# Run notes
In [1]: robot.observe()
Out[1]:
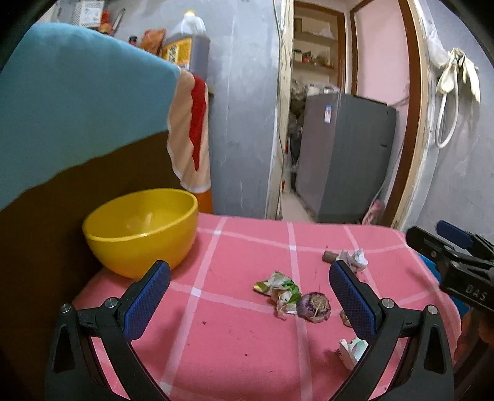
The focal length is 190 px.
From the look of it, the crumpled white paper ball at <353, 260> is 0.195 m from the camera.
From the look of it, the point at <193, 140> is 0.385 m from the camera.
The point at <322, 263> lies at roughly 0.226 m from the camera.
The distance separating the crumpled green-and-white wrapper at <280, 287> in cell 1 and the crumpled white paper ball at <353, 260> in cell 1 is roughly 0.107 m.
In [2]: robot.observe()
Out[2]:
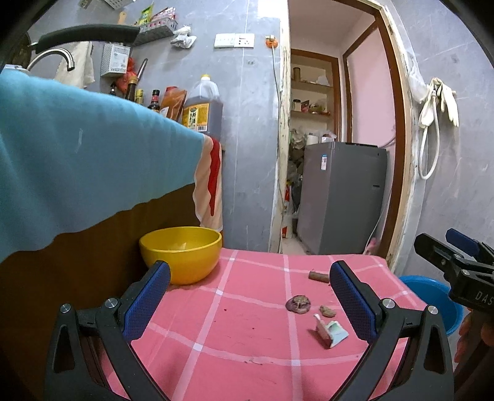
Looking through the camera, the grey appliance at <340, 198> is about 1.089 m away.
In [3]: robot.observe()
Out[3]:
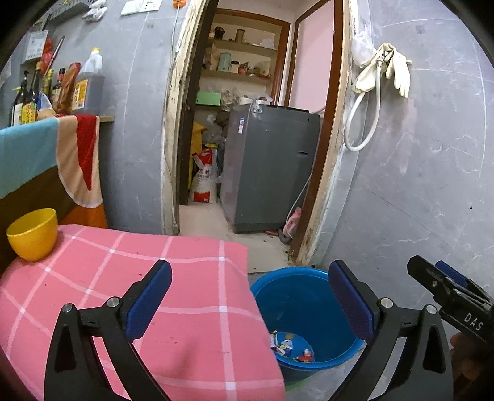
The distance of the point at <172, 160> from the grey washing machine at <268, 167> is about 0.619 m.
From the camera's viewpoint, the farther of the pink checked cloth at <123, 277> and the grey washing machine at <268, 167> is the grey washing machine.
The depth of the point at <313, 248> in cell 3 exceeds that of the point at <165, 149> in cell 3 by 0.352 m.
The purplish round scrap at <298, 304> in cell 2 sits 0.229 m from the camera.
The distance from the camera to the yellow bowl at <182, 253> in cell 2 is 0.226 m.
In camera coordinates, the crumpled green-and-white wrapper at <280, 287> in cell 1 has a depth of 0.154 m.
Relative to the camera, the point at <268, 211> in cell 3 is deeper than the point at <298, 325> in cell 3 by 0.763 m.
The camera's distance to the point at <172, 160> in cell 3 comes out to 0.647 m.
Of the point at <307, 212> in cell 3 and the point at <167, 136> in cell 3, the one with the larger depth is the point at <307, 212> in cell 3.
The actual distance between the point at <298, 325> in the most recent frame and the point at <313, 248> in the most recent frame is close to 0.543 m.
